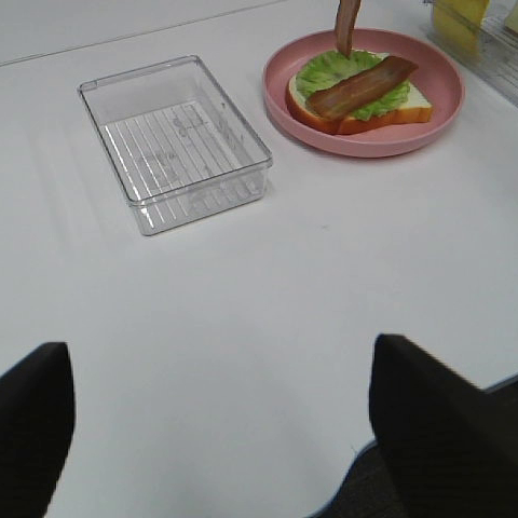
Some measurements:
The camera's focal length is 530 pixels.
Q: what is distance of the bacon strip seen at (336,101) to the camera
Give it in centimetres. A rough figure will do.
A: 54
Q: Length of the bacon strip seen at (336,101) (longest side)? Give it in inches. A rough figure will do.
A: 5
